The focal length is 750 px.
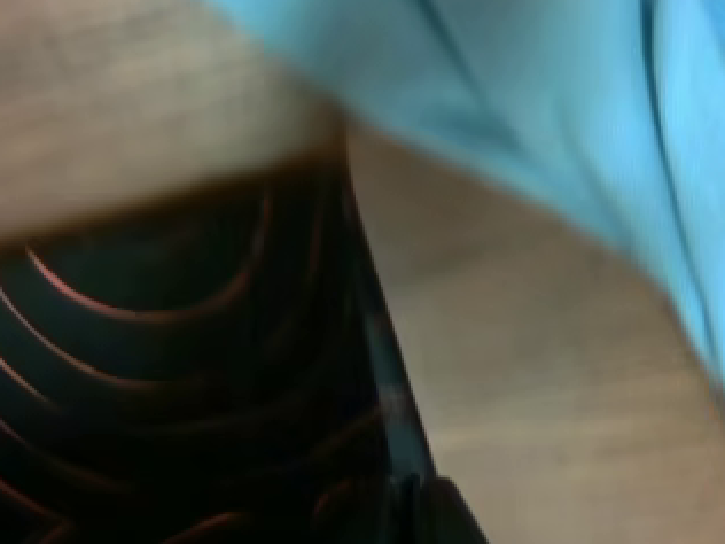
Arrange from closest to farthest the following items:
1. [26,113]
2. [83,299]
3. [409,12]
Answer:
[409,12], [26,113], [83,299]

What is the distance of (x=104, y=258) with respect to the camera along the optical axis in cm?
18.5

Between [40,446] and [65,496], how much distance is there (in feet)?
0.058

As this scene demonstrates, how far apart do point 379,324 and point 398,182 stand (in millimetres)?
38

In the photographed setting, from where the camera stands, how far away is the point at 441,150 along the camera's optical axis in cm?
16.5

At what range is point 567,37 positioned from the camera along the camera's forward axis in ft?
0.454

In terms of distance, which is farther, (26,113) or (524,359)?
(524,359)

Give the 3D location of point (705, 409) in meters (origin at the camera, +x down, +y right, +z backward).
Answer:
(0.037, 0.093, -0.197)

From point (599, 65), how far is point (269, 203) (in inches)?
3.15

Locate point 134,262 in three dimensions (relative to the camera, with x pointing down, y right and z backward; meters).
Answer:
(-0.002, -0.055, -0.185)

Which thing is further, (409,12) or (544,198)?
(544,198)

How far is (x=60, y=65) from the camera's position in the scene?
0.535ft

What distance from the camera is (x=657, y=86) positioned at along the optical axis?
5.61 inches

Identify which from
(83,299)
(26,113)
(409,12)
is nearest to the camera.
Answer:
(409,12)

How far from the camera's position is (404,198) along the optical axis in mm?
173

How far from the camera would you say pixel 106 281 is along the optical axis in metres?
0.187

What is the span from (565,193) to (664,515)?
10.9 centimetres

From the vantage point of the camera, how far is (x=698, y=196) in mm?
152

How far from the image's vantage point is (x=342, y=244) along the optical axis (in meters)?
0.179

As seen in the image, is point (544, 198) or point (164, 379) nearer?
point (544, 198)

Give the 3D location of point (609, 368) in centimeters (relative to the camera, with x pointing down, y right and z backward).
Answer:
(2.5, 6.5, -19.2)

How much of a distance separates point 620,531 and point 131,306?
0.498 ft
